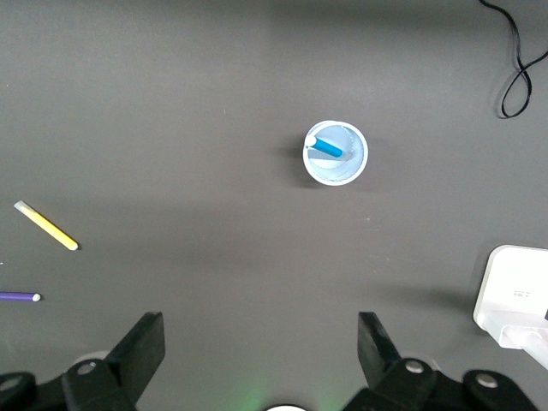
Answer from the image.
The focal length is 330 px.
**Question:** Checking: how far is the blue marker at pixel (325, 149) from the surface at (458, 371)?
**Answer:** Approximately 20.8 inches.

**Question:** What's the distance between the surface at (223, 345) and the surface at (405, 303)?
**Answer:** About 14.4 inches, straight-line.

**Question:** What's the camera depth reading for the surface at (405, 303)?
**Answer:** About 24.4 inches from the camera.

**Question:** Please determine whether the blue marker at pixel (325, 149) is closer to the camera than the surface at (211, 372). Answer yes or no.
**Answer:** Yes

**Question:** Figure out the depth difference between the surface at (223, 345) and the closer surface at (201, 48)
**Answer:** That's about 5.4 inches.

**Question:** Please estimate how far the surface at (209, 55) lies from the surface at (211, 372).
**Answer:** Just about 23.9 inches.

